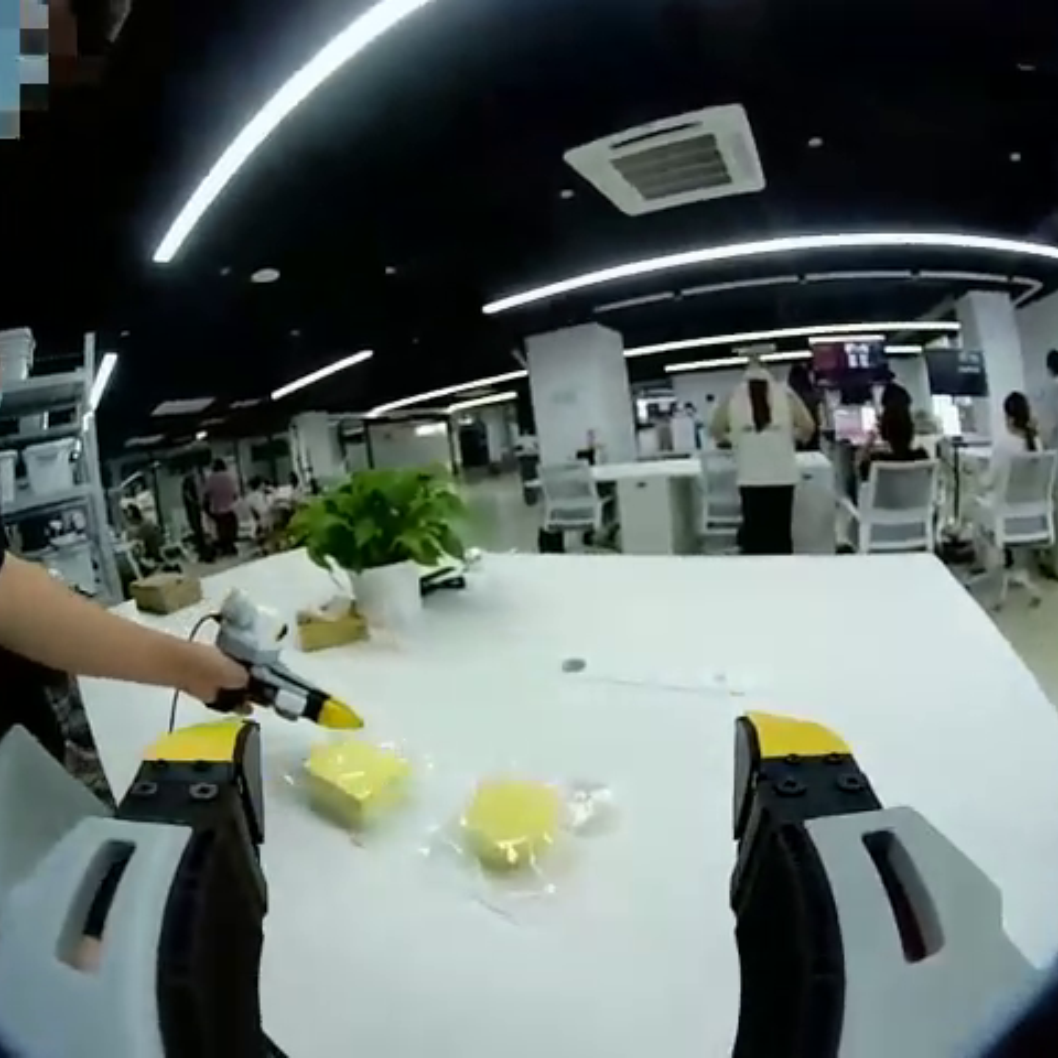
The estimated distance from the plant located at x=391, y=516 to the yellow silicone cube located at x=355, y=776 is fifty-five centimetres.
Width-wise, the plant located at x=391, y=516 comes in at nineteen centimetres.
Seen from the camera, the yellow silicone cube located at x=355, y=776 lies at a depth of thirty-nine centimetres.
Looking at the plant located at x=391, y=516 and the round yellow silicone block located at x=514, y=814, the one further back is the plant.
